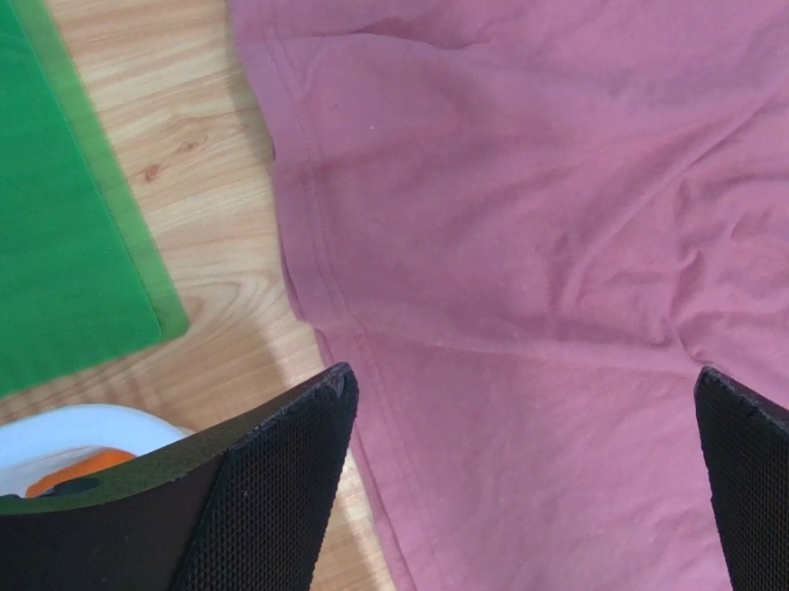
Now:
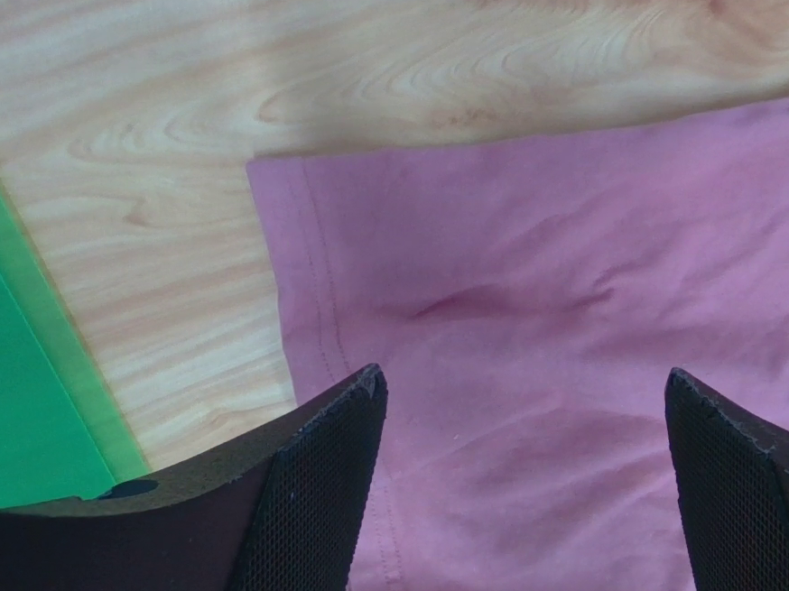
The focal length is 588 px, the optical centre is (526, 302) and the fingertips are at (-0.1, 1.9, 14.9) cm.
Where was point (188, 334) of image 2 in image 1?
[155, 48]
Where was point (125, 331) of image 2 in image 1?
[102, 41]
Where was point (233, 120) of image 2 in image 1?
out of view
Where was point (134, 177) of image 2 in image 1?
out of view
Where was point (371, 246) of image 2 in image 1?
out of view
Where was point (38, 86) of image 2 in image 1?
out of view
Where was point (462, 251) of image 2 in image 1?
out of view
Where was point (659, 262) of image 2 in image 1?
[526, 18]
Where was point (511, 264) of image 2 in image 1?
[412, 3]
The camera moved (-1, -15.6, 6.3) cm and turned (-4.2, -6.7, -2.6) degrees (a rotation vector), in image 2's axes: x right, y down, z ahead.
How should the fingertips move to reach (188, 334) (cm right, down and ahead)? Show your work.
Match in image 1: (155, 48)
Lens distortion: small
Without the rotation = (155, 48) rotated by (4.2, 6.7, 2.6) degrees = (246, -2)
Disparity in y = -2 - 334 = -336 px
Pixels from centre = -2 - 302 = -304 px
Depth = (focal length × move down - pixels from centre × move ahead) / disparity = (588 × (-15.6) - (-304) × 6.3) / (-336) = (-9172.8 - (-1915.2)) / (-336) = -7257.6 / (-336) = 21.6 cm
Right of the camera = (x - centre x) × depth / focal length = (188 - 526) × 21.6 / 588 = -12.4 cm
Down from the camera = (y - centre y) × depth / focal length = (334 - 302) × 21.6 / 588 = 1.2 cm
Offset = (right, down, depth) - fingertips = (-12.4, 1.2, 21.6) - (-0.1, 1.9, 14.9) = (-12.3, -0.7, 6.7) cm
Is that point where the fingertips would close? no
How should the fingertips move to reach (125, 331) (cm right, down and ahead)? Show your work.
Match in image 1: (102, 41)
Lens distortion: small
Without the rotation = (102, 41) rotated by (4.2, 6.7, 2.6) degrees = (199, -8)
Disparity in y = -8 - 331 = -339 px
Pixels from centre = -8 - 302 = -310 px
Depth = (focal length × move down - pixels from centre × move ahead) / disparity = (588 × (-15.6) - (-310) × 6.3) / (-339) = (-9172.8 - (-1953)) / (-339) = -7219.8 / (-339) = 21.3 cm
Right of the camera ≈ -14.7 cm
Down from the camera ≈ 1.1 cm
Offset = (right, down, depth) - fingertips = (-14.7, 1.1, 21.3) - (-0.1, 1.9, 14.9) = (-14.6, -0.8, 6.4) cm
Is that point where the fingertips would close? no
